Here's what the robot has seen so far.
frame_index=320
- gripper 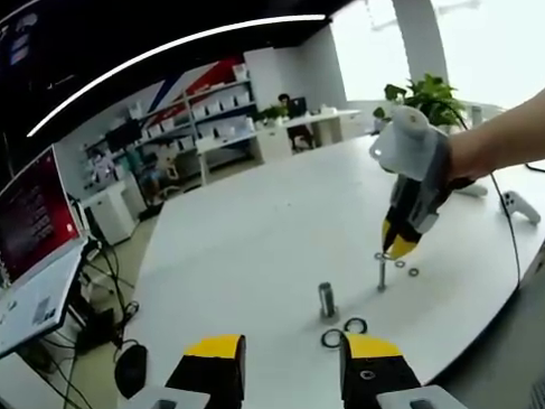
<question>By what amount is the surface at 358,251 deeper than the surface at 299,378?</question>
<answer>roughly 0.20 m</answer>
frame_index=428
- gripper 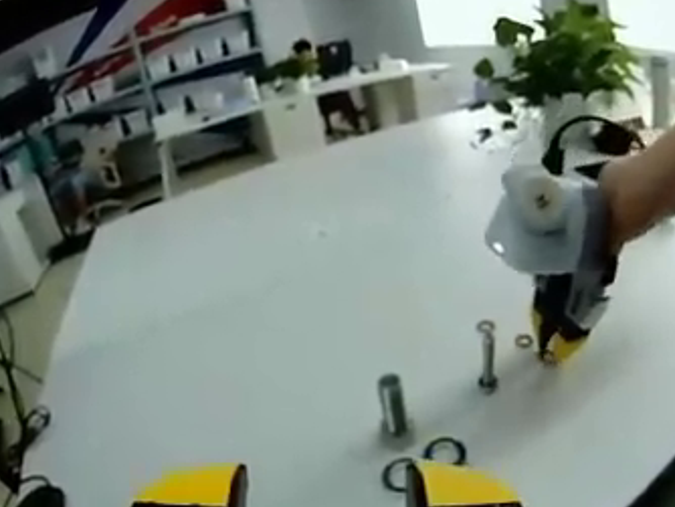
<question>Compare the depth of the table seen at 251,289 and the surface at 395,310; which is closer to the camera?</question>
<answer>the surface at 395,310</answer>
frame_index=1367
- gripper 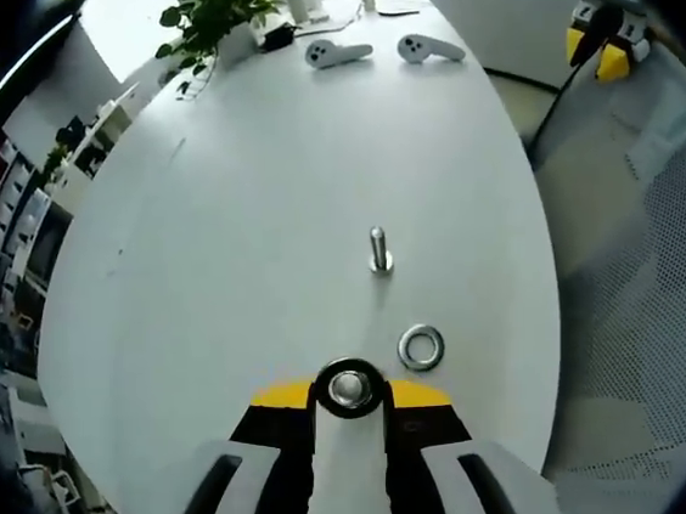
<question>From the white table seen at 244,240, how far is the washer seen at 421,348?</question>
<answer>roughly 0.20 m</answer>
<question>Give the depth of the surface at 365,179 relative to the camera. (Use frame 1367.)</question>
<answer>roughly 0.26 m</answer>
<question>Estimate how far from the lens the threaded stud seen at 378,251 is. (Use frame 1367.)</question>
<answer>roughly 0.18 m</answer>
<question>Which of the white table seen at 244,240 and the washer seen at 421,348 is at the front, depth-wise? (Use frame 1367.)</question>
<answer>the washer</answer>
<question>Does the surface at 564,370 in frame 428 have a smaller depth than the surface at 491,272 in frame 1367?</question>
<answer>no</answer>
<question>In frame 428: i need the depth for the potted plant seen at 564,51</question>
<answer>roughly 0.78 m</answer>
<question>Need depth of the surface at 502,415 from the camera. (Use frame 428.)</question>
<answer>roughly 0.33 m</answer>
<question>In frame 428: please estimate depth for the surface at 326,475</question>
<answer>roughly 0.31 m</answer>
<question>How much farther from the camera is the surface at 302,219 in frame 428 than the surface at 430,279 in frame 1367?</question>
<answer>0.59 m</answer>
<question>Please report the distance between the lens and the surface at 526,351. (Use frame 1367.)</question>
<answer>roughly 0.16 m</answer>
